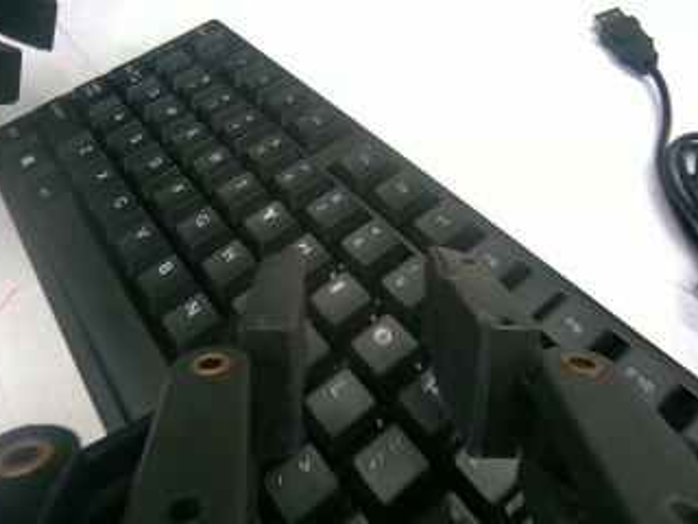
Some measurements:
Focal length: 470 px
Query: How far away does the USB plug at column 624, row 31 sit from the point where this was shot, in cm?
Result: About 23.1 centimeters from the camera.
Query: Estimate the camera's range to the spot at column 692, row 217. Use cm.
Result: Estimated at 16.8 centimeters.
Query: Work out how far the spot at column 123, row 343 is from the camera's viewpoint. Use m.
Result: 0.136 meters.
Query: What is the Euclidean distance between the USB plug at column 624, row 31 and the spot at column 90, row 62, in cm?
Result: Estimated: 27.4 centimeters.
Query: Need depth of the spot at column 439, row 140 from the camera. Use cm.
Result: Depth: 20.4 centimeters.
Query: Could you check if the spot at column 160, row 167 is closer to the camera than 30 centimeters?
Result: Yes
